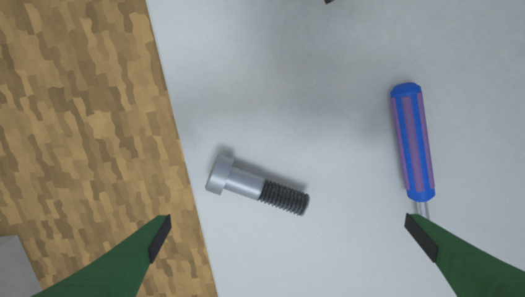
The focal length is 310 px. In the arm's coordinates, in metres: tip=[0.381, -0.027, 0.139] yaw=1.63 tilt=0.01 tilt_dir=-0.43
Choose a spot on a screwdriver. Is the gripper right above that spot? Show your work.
Screwdriver: at (413, 144)
Going straight down, the gripper lands at: (280, 164)
Offset right in the image ≈ 0.079 m
Offset up in the image ≈ 0.019 m
Image right, in the arm's axes = (cos(yaw), sin(yaw)) = (cos(1.63), sin(1.63)) = (-0.059, 0.998)
Image up, in the arm's axes = (-sin(yaw), cos(yaw)) = (-0.998, -0.059)
Move = offset right × image right + offset up × image up = 0.079 × (-0.059, 0.998) + 0.019 × (-0.998, -0.059) = (-0.024, 0.078) m
Target = tip + move = (0.381, -0.027) + (-0.024, 0.078) = (0.357, 0.051) m
Length of the move = √((-0.024)² + 0.078²) = 0.082 m
Lined up (within 0.02 m)? 0.082 ≥ 0.02, so no
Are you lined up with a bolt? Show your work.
Bolt: at (254, 187)
Going straight down, the gripper lands at: (280, 164)
Offset right in the image ≈ -0.016 m
Offset up in the image ≈ -0.007 m
Image right, in the arm's axes = (cos(yaw), sin(yaw)) = (cos(1.63), sin(1.63)) = (-0.059, 0.998)
Image up, in the arm's axes = (-sin(yaw), cos(yaw)) = (-0.998, -0.059)
Move = offset right × image right + offset up × image up = -0.016 × (-0.059, 0.998) + (-0.007) × (-0.998, -0.059) = (0.008, -0.016) m
Target = tip + move = (0.381, -0.027) + (0.008, -0.016) = (0.389, -0.043) m
Length of the move = √(0.008² + (-0.016)²) = 0.018 m
Lined up (within 0.02 m)? 0.018 < 0.02, so yes
